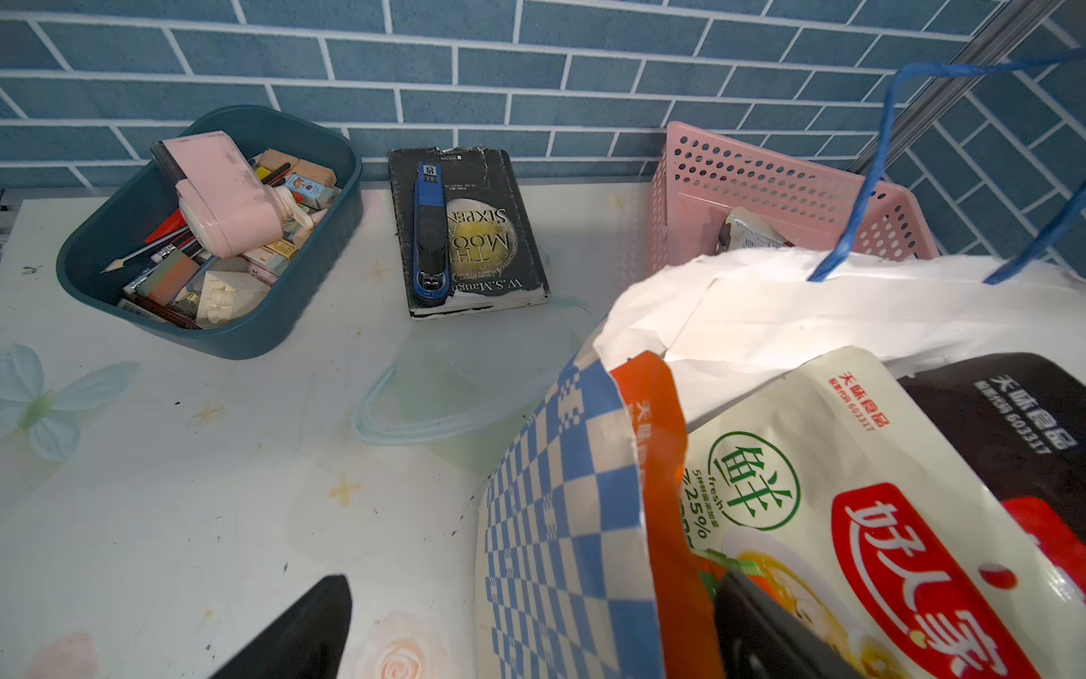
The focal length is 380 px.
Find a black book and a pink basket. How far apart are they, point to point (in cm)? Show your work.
Black book: pixel (499, 279), depth ≈ 40.6 cm
Pink basket: pixel (714, 173), depth ≈ 51.7 cm
Gap in the image plane ≈ 32.4 cm
Depth gap = 51.7 - 40.6 = 11.1 cm
Straight-line distance = √(gap in the image plane² + depth gap²) = √(32.4² + 11.1²) = 34.2 cm
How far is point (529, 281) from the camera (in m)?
0.411
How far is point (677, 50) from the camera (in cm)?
43.3
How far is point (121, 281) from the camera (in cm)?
32.6
